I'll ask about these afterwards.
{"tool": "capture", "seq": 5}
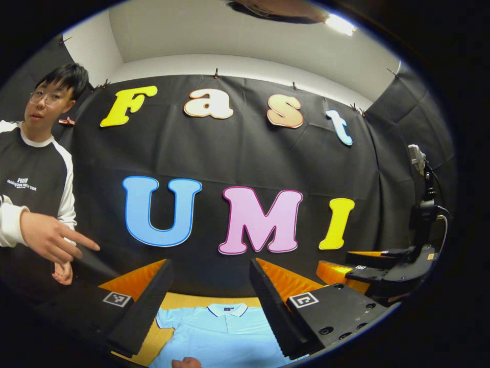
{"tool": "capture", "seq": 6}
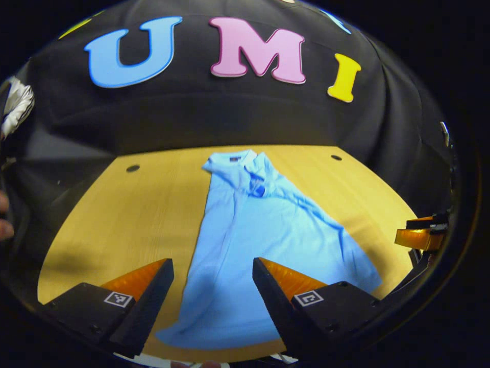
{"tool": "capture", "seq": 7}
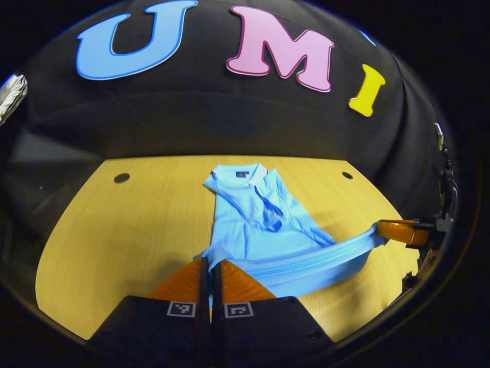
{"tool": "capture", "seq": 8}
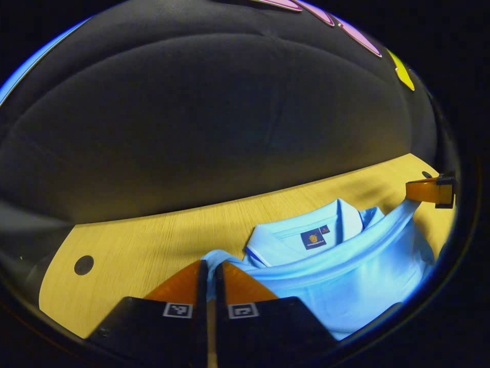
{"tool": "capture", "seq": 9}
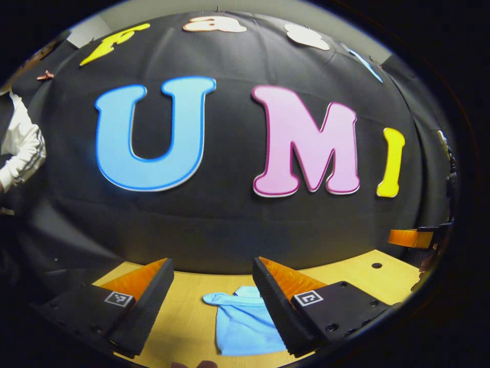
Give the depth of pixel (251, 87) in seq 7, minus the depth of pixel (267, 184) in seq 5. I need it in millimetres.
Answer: -330
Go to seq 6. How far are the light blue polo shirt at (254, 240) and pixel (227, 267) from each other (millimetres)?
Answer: 76
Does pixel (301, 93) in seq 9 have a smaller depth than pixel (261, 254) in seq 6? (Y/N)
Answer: N.
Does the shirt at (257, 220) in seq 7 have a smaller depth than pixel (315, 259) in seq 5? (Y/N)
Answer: Y.
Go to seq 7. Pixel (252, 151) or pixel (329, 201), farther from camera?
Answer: pixel (252, 151)
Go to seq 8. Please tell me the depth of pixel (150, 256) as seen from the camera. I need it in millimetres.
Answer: 173
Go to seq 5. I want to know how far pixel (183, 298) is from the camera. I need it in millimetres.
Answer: 561
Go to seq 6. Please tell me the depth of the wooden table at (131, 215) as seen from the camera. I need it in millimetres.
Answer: 305
